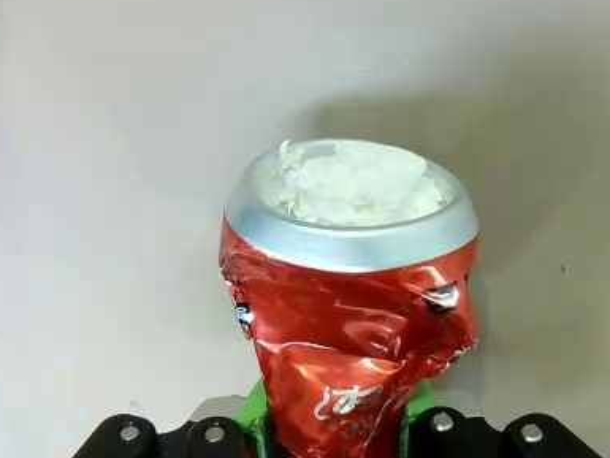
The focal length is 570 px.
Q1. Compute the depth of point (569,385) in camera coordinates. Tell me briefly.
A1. The camera sees point (569,385) at a depth of 16.2 centimeters.

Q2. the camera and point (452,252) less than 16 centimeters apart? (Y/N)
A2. Y

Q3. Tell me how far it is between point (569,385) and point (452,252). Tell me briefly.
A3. The vector from point (569,385) to point (452,252) has a length of 9.2 centimeters.

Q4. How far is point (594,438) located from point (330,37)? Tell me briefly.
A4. From point (594,438) to point (330,37) it is 15.3 centimeters.

